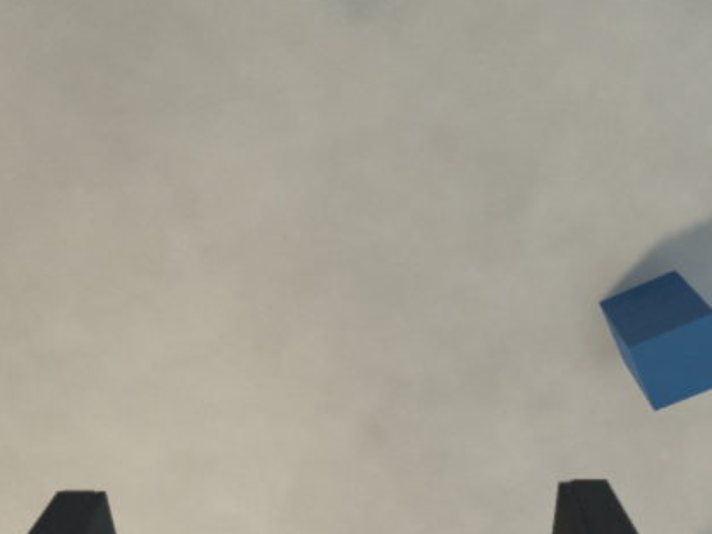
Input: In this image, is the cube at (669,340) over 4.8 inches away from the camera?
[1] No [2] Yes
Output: 2
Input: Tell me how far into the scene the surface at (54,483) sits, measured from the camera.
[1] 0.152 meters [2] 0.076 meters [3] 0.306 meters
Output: 3
